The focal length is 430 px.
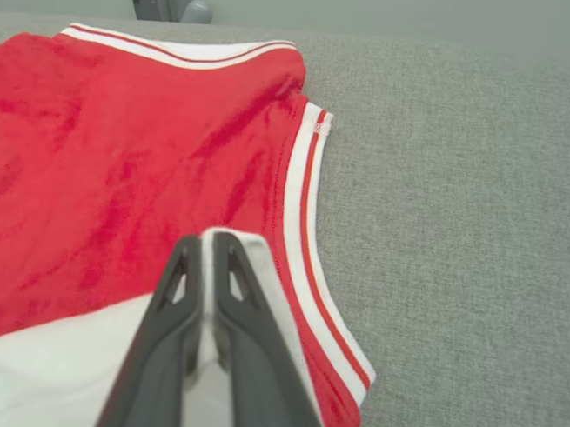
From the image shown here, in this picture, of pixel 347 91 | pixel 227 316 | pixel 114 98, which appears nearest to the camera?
pixel 227 316

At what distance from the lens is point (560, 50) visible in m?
0.609

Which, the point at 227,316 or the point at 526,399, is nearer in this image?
the point at 227,316

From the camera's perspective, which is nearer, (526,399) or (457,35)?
(526,399)

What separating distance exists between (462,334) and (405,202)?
0.231 ft

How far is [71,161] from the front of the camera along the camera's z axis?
0.730ft

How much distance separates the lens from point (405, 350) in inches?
7.98

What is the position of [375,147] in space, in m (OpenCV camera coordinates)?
(0.050, -0.038, 0.264)

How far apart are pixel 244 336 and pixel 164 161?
0.174 meters

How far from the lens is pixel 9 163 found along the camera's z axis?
0.215 m

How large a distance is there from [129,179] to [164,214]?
32 mm

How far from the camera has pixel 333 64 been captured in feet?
1.008

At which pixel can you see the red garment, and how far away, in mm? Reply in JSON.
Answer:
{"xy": [1, 188], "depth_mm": 208}

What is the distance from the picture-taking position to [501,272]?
0.230 meters

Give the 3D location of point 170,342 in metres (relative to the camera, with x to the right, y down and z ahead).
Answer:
(-0.019, 0.022, 0.071)

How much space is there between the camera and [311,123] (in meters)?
0.251

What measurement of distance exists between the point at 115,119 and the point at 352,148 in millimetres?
139

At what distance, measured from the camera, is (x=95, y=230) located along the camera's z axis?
201 mm
